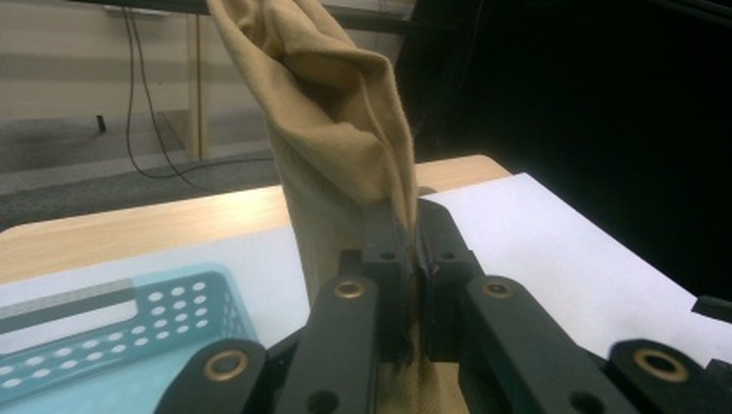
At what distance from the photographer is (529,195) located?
67.9 cm

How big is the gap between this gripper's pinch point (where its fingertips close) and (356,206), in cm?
1.5

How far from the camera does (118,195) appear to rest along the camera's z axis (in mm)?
1279

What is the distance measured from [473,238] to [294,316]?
0.950ft

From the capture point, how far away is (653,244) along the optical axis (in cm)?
96.4

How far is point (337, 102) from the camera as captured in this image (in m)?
0.122

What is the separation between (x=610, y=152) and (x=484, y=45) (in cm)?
64.1

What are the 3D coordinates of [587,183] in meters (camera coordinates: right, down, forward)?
(0.651, -0.069, 1.096)

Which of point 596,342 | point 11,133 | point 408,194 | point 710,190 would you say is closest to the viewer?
point 408,194

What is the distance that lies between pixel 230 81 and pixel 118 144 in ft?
1.691

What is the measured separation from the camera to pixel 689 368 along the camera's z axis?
0.184 feet

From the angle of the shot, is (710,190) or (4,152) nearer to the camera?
(710,190)

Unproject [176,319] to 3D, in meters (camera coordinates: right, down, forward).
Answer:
(-0.151, 0.090, 0.297)

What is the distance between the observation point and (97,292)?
0.251m

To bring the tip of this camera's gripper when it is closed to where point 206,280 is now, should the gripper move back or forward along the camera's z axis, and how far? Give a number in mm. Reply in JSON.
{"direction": "forward", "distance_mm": 175}

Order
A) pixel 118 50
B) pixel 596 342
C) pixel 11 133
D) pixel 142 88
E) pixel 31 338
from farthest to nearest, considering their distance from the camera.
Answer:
pixel 11 133 > pixel 142 88 > pixel 118 50 > pixel 596 342 > pixel 31 338

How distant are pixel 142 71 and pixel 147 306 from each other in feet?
3.980

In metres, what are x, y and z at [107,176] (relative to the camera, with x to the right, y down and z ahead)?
(-0.926, -0.109, 1.332)

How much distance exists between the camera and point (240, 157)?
1.646 metres

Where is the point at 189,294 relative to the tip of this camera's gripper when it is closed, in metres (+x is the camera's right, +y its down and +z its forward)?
(-0.147, 0.060, 0.176)

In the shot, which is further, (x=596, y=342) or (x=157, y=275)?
(x=596, y=342)

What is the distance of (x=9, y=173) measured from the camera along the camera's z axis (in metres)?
1.226

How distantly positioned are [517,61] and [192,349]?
4.384 ft

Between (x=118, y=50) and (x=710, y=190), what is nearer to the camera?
(x=710, y=190)

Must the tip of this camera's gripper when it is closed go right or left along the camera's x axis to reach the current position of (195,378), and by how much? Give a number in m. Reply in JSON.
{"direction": "left", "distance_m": 0.035}

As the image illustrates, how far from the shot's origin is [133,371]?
292 mm

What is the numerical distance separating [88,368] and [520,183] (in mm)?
676
